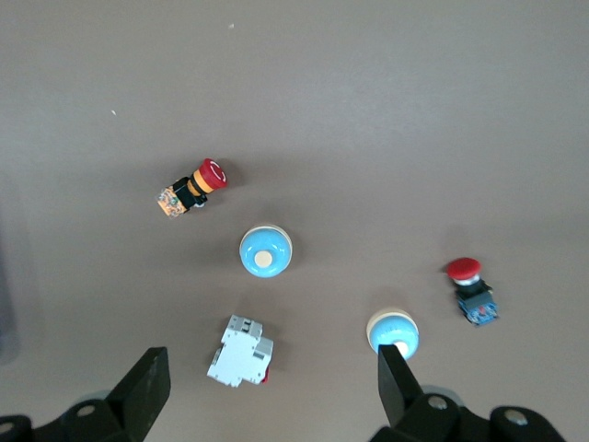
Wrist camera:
How much lateral travel brings the tool tip in line with the white breaker in m?
0.052 metres left

teleop check: sideways distance from claw to the red-capped push button at pixel (463, 269) in m?
0.209 metres right

Ignoring left-right and up-down, how far ahead of the fingers along the approach axis is the red-capped push button at pixel (463, 269) in m?
0.250 metres

Check the wrist cam and decide if the hand goes up or down to aim at the white breaker.
down

